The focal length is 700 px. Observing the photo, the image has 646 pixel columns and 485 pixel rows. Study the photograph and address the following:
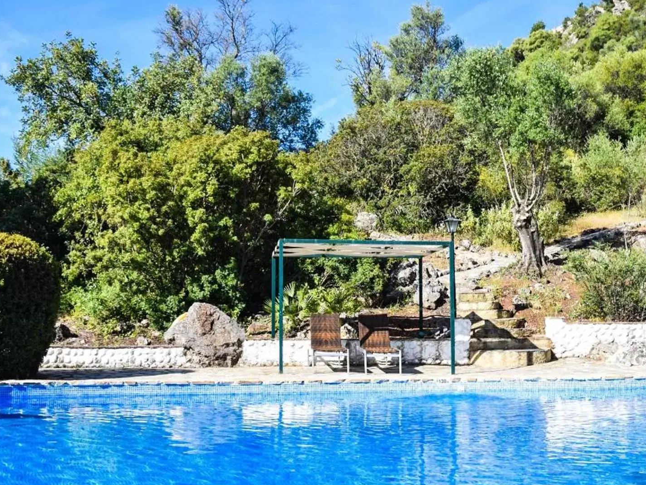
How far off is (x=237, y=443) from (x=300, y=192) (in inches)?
390

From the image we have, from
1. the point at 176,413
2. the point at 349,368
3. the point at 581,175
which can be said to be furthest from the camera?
the point at 581,175

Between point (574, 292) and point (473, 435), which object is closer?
point (473, 435)

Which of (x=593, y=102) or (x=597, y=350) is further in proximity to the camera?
(x=593, y=102)

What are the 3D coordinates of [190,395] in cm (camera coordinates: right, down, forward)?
(-203, 233, 1086)

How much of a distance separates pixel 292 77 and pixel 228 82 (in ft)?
14.1

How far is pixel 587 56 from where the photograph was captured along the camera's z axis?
156 ft

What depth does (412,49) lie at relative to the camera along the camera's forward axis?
3928 cm

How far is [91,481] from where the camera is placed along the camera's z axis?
6153 millimetres

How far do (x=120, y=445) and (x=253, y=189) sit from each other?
31.8 feet

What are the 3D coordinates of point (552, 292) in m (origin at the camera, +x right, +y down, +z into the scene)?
(5.61, 1.21, 17.13)

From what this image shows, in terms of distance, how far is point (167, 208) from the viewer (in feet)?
50.5

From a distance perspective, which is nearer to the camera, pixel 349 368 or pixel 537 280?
pixel 349 368

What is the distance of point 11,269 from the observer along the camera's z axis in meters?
10.6

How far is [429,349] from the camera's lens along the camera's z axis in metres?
13.6

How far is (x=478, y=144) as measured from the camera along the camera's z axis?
2001 cm

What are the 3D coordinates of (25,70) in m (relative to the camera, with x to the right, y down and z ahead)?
(-10.61, -6.16, 25.15)

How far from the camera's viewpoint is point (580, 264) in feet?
55.7

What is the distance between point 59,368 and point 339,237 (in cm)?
702

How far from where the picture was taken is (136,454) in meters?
7.28

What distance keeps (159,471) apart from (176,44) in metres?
30.3

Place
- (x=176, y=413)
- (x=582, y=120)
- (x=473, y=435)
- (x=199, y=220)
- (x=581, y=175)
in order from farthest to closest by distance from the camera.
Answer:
(x=582, y=120), (x=581, y=175), (x=199, y=220), (x=176, y=413), (x=473, y=435)

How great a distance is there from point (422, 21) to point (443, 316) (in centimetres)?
2939
